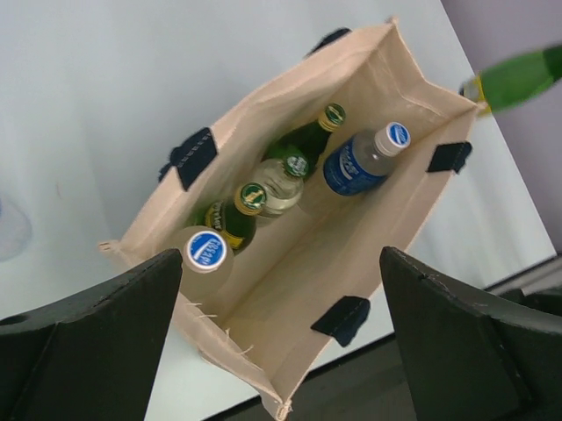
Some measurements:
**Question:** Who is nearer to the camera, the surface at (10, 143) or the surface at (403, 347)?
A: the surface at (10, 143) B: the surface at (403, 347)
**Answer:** B

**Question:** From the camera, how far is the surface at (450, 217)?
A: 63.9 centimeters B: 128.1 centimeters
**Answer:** A

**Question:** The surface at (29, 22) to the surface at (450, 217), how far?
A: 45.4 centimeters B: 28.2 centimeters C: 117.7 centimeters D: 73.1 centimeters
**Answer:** D

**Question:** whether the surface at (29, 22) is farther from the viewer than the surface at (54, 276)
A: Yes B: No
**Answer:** A

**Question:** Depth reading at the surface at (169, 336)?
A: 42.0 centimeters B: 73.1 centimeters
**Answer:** A

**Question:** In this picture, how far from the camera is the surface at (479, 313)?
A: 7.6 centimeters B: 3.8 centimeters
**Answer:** A

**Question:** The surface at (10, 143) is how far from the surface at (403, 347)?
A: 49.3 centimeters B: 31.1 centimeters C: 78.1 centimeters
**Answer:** A

